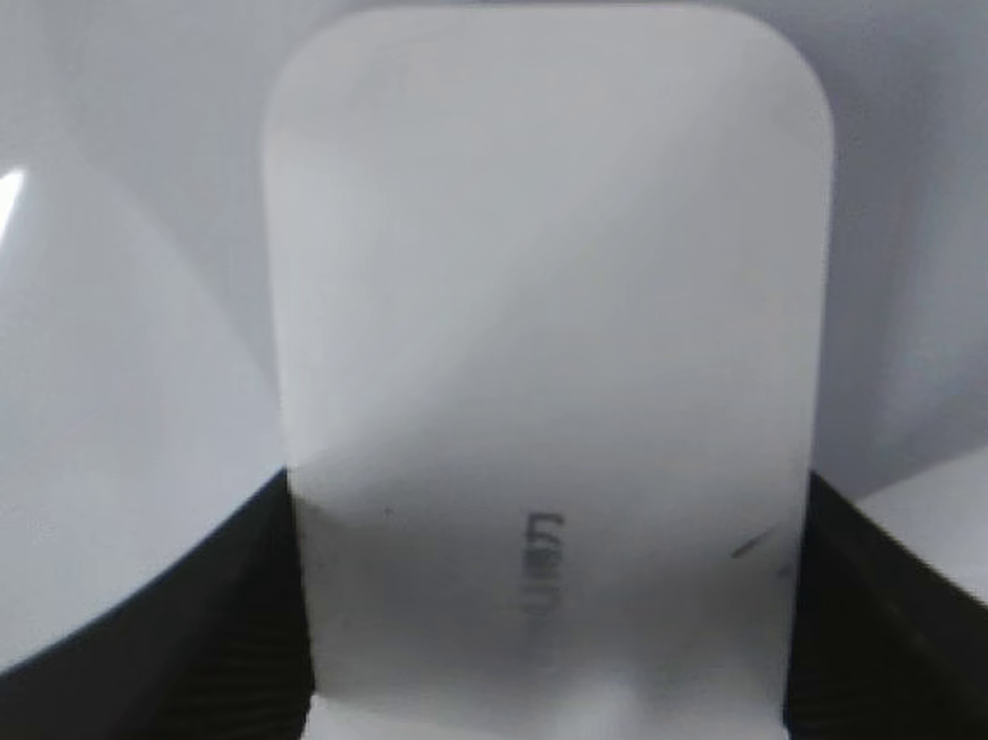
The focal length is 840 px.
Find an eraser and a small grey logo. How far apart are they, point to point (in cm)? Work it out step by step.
Eraser: pixel (551, 368), depth ≈ 9.5 cm
Small grey logo: pixel (539, 568), depth ≈ 10.1 cm
Offset in the image plane ≈ 2.4 cm
Depth offset = 10.1 - 9.5 = 0.6 cm
Total distance = sqrt(offset in the image plane^2 + depth offset^2) = sqrt(2.4^2 + 0.6^2) = 2.5 cm
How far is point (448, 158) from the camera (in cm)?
9.0
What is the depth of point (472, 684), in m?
0.11
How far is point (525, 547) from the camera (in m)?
0.10
